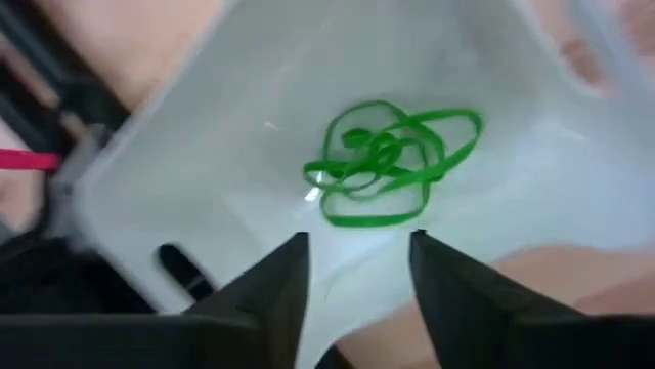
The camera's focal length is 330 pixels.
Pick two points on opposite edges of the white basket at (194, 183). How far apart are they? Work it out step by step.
Physical size: about 24.6 cm
Edge pixels: (100, 248), (569, 76)
Size in the image = sqrt((569 - 100)^2 + (248 - 76)^2) = 500 px
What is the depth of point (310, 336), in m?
0.178
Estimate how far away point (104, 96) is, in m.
0.212
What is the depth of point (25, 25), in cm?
19.9
